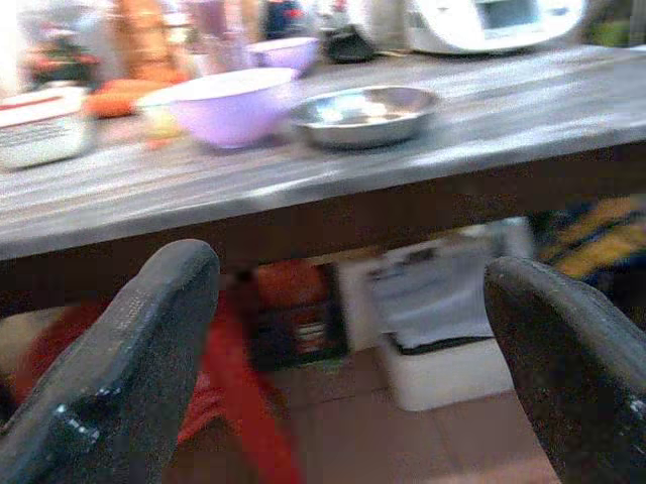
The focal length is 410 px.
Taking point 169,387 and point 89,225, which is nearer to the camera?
point 169,387

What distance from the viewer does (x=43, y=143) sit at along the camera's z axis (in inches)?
18.76

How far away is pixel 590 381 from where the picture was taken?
2.52 inches

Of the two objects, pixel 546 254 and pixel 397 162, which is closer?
pixel 397 162

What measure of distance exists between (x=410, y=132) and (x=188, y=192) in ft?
0.682

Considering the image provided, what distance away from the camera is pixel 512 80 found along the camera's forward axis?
1.800ft

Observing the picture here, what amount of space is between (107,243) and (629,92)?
54.0 centimetres

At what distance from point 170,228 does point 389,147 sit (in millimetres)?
207

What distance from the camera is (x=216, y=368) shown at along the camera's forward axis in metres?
0.575

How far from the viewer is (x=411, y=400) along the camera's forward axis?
36.02 inches

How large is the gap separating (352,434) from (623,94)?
80.2 cm

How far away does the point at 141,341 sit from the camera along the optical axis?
63 millimetres

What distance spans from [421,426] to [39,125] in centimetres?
88.6

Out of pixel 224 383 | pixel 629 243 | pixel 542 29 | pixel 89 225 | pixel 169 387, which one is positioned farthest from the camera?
pixel 629 243

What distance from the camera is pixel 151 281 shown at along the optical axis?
76 mm

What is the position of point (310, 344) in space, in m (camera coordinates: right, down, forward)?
(-0.038, 0.275, 1.095)

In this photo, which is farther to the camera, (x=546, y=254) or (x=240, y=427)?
(x=546, y=254)

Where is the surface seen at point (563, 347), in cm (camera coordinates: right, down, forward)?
(4.2, 1.8, 7.1)

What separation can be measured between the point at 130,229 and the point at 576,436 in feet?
1.084

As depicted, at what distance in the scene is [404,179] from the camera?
34.6cm

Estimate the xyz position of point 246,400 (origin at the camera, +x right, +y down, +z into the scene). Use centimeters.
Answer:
(-11.8, 24.3, 62.3)

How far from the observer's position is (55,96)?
0.553m

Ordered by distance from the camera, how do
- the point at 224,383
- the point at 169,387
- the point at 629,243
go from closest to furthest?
the point at 169,387
the point at 224,383
the point at 629,243
